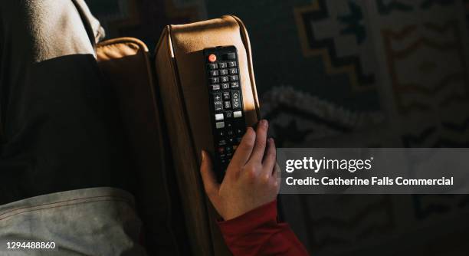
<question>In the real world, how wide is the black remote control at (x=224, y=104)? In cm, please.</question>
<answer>Approx. 4.9 centimeters</answer>
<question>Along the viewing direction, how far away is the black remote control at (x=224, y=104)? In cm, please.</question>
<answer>Approx. 102.9 centimeters</answer>
